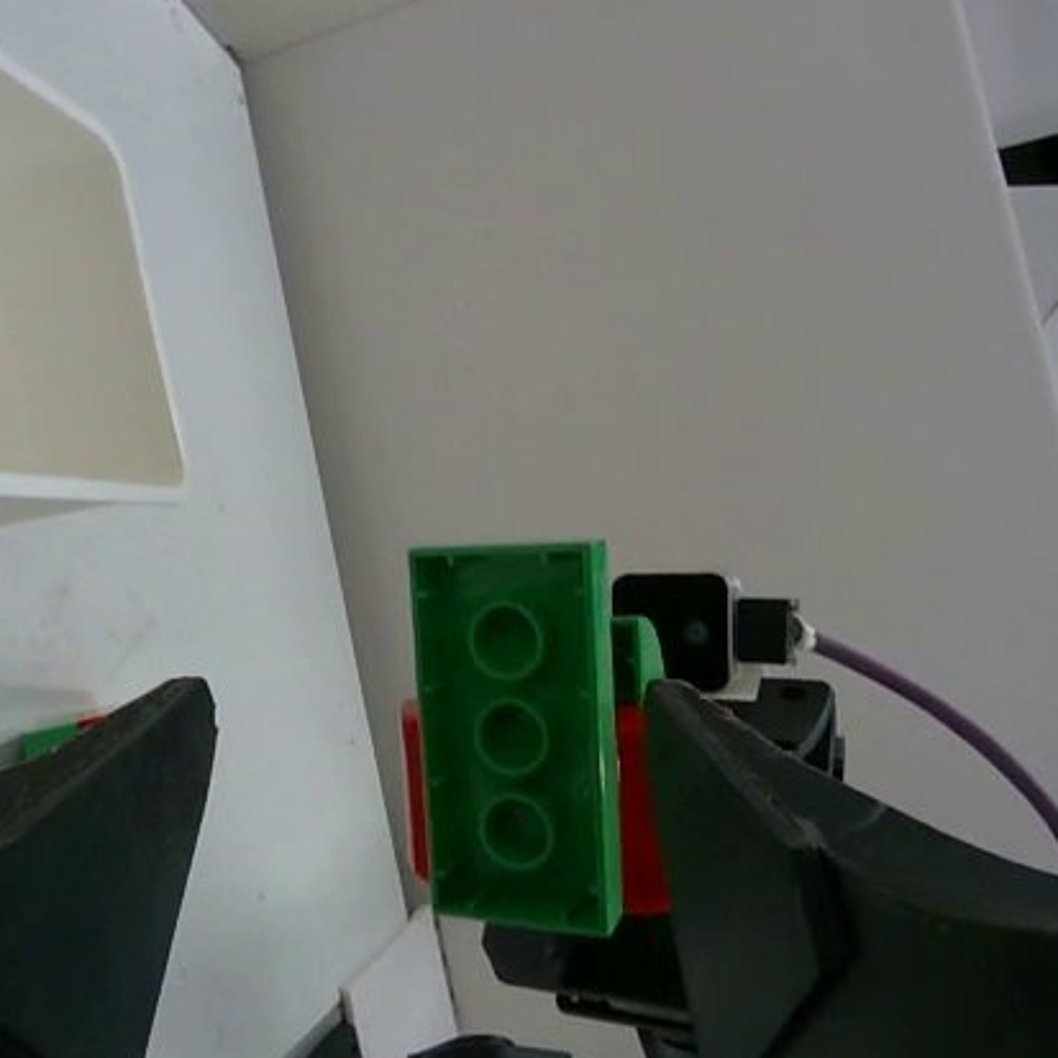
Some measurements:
what length is the green brick @ (511, 621)
I need it in millimetres. Answer: about 60 mm
The green brick @ (511, 621) — how wide is it in reality? I need it in millimetres. Answer: about 31 mm
